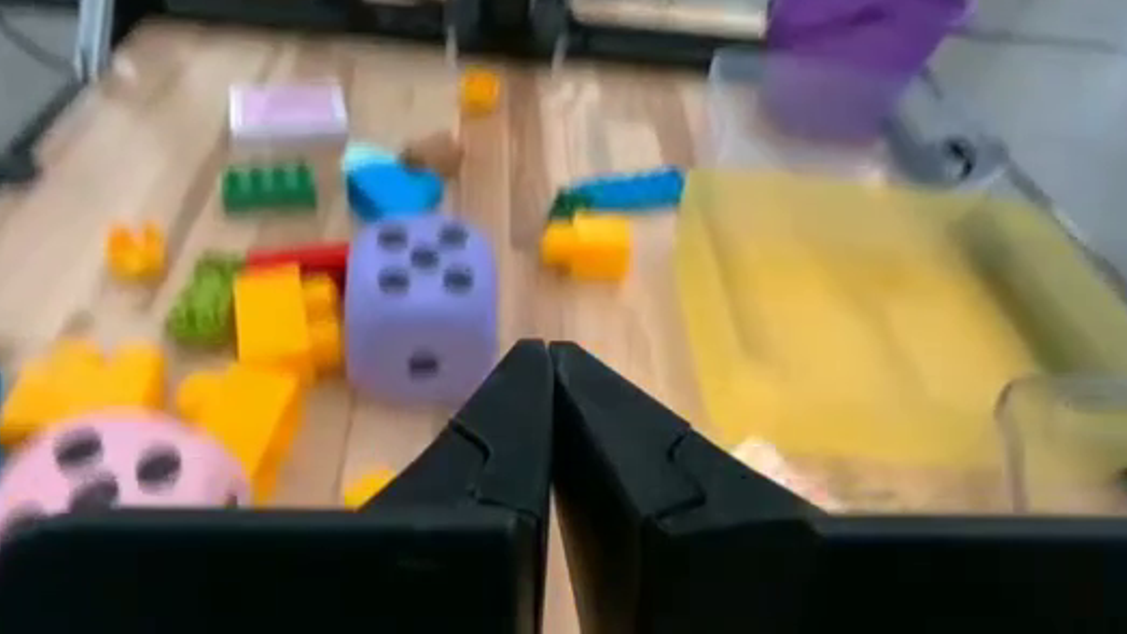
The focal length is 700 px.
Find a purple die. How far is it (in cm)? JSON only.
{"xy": [423, 266], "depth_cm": 37.3}
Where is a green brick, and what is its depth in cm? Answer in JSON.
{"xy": [263, 188], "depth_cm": 48.5}
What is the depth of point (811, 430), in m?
0.374
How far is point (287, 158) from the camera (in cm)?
54.7
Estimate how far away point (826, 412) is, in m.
0.360
